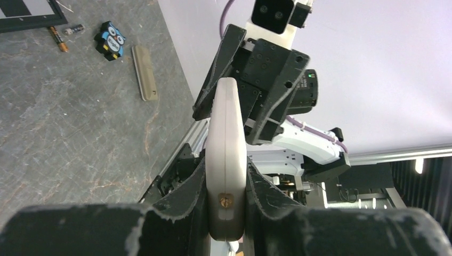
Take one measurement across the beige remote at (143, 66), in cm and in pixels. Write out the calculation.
Real size ≈ 13.0 cm
Opposite edges: (139, 46), (150, 100)
Apparent size = √((150 - 139)² + (100 - 46)²) = 55 px
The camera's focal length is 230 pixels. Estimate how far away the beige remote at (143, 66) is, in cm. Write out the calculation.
Depth = focal length × real size / apparent size = 230 × 13.0 / 55 = 54.4 cm
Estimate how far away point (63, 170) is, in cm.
34.3
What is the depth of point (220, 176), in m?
0.089
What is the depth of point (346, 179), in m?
1.024
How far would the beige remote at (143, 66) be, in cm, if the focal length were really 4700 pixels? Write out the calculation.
Depth = focal length × real size / apparent size = 4700 × 13.0 / 55 = 1110.9 cm
